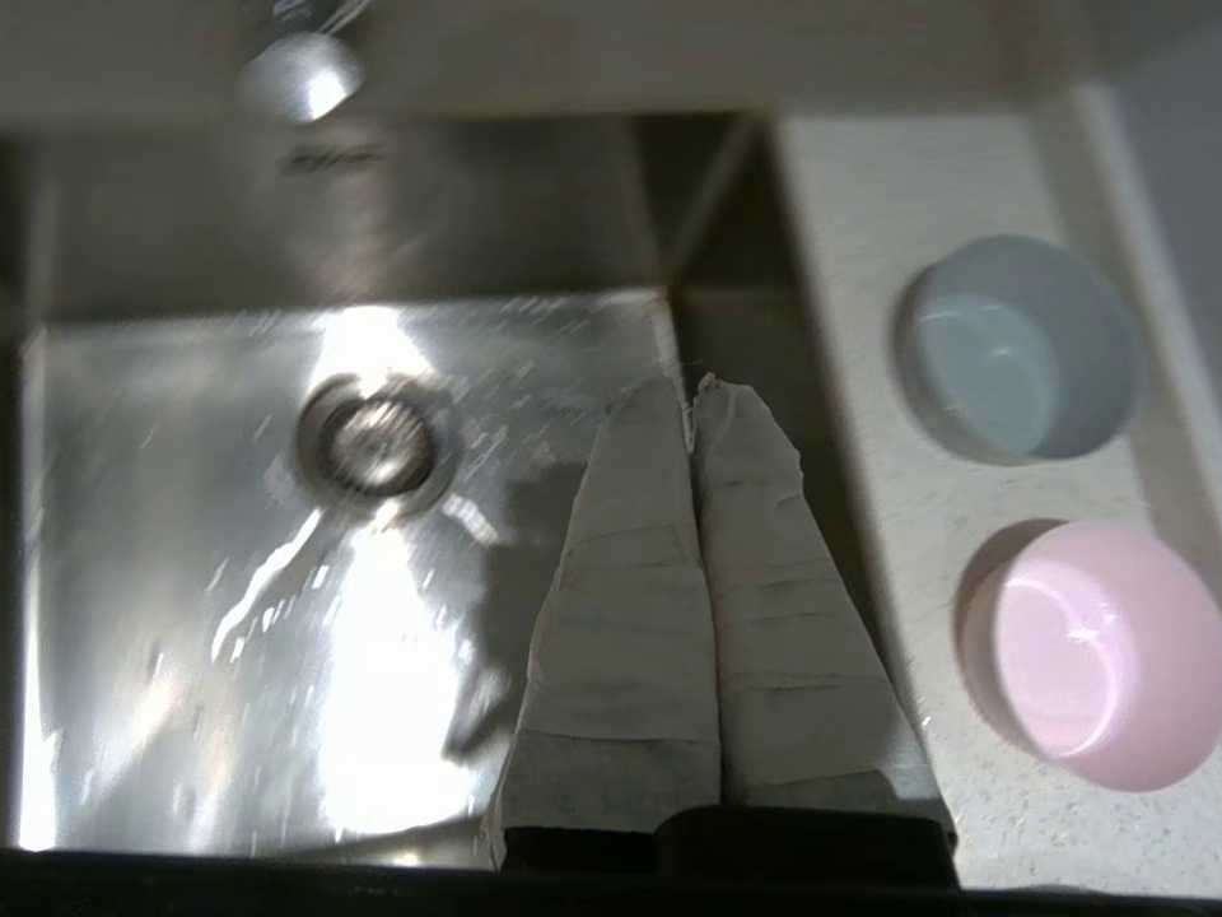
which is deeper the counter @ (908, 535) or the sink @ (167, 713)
The sink.

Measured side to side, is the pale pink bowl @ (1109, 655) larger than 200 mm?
No.

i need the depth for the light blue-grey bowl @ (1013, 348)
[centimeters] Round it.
46 cm.

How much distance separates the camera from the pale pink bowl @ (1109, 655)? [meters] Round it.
0.42 m.

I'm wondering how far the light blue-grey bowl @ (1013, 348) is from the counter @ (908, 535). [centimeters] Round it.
13 cm.

